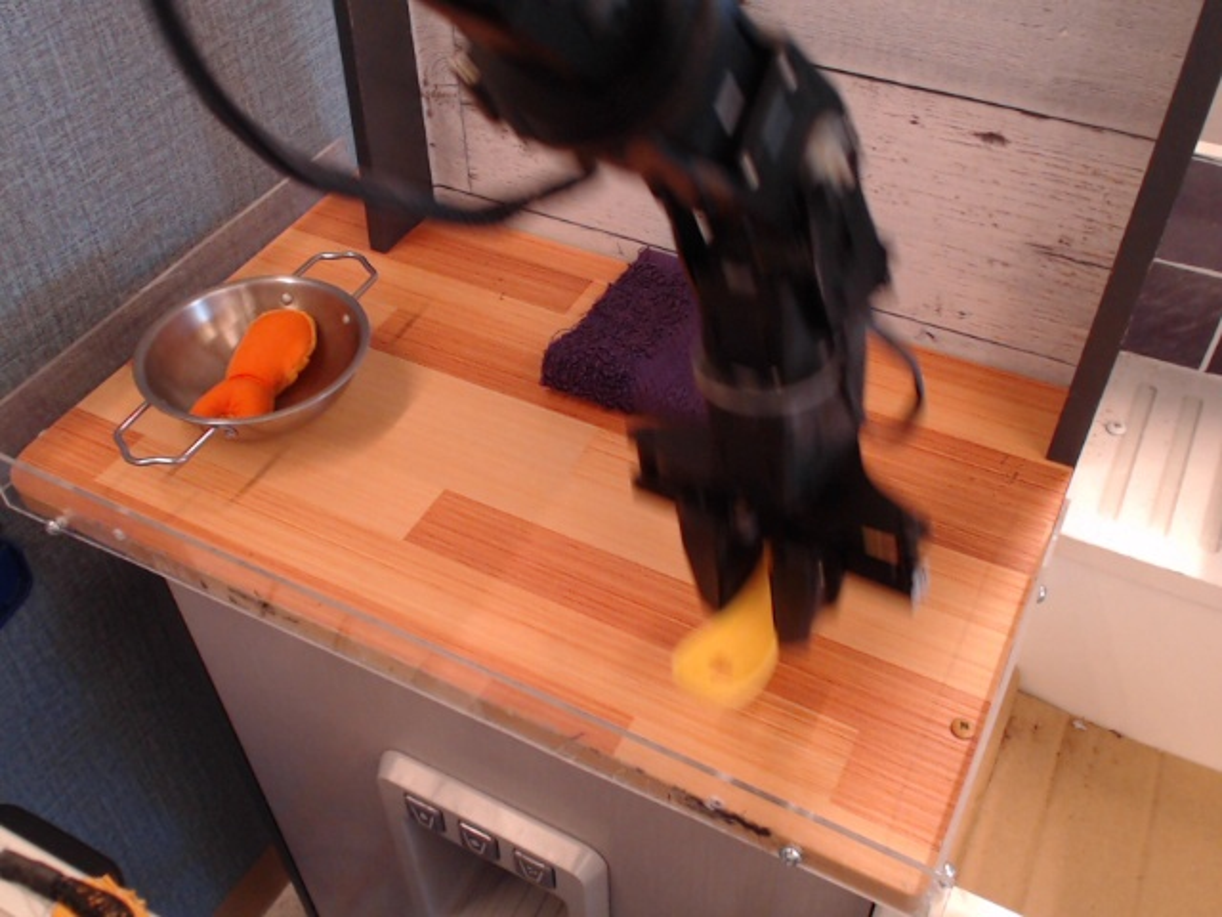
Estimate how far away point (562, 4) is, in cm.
18.5
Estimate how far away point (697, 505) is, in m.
0.368
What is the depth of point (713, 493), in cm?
36.9
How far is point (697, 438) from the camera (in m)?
0.370
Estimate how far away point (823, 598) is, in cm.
35.6
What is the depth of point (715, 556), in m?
0.374
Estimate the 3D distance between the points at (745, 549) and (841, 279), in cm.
12.4
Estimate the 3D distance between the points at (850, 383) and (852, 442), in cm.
2.4
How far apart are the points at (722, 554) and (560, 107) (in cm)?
20.0
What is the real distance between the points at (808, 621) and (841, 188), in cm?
14.4
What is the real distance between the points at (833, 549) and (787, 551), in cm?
1.4
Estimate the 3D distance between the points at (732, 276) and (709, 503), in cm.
9.3
